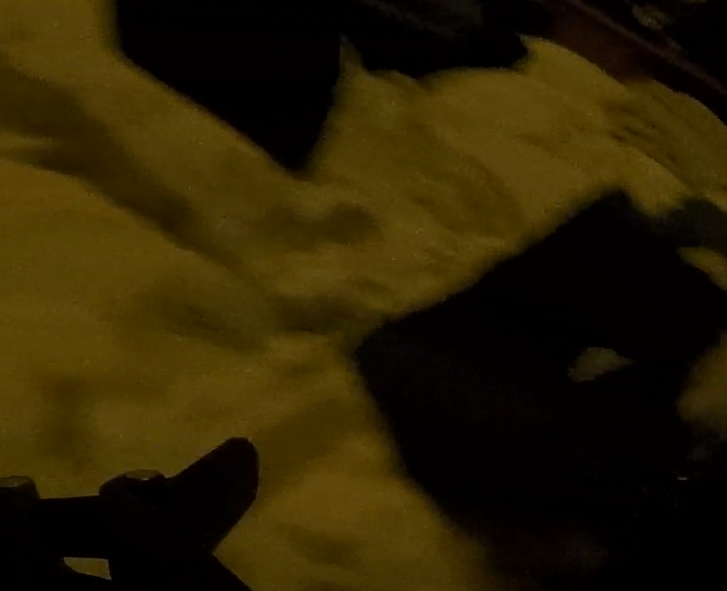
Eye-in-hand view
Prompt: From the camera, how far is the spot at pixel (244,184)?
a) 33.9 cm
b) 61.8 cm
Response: a

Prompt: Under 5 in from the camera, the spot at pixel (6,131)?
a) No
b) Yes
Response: a

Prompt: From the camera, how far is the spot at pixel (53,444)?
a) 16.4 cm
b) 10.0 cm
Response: a

